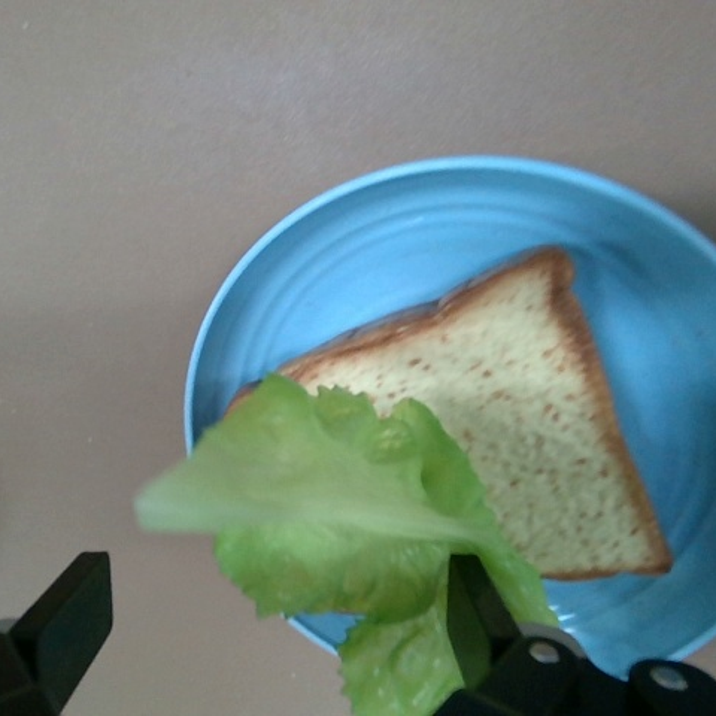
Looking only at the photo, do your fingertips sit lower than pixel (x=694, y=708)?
no
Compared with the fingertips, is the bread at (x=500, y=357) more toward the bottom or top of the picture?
top
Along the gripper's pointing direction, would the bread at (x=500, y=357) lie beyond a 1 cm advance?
yes
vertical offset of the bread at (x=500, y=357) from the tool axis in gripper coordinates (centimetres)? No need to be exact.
up: 6 cm
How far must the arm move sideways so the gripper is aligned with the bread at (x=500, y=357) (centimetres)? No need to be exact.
right: 7 cm
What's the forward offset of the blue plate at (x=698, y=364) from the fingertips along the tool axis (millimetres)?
about 16 mm
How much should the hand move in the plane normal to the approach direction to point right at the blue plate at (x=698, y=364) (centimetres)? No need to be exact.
right: 13 cm, up: 6 cm
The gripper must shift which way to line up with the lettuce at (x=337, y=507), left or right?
right
